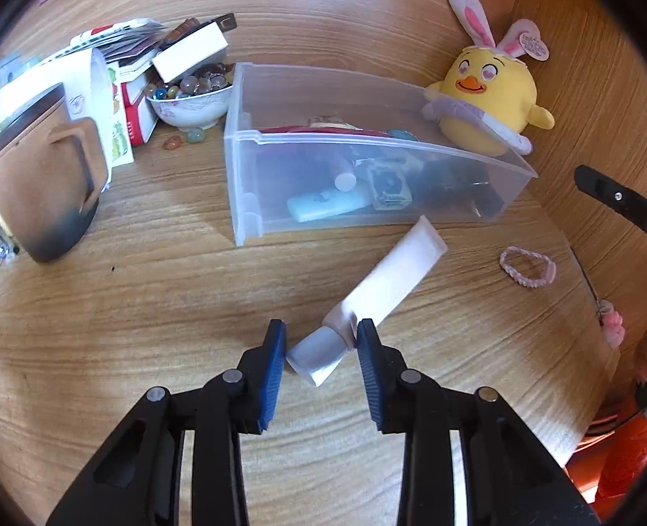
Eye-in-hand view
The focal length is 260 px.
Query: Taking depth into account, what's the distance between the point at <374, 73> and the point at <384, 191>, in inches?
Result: approximately 10.8 in
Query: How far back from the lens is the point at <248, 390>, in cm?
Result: approximately 7.2 cm
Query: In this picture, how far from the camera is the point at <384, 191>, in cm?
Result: approximately 15.8 cm
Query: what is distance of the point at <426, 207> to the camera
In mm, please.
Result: approximately 184 mm
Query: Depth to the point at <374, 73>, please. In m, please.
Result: approximately 0.301 m
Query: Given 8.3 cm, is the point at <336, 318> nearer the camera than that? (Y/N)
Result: N
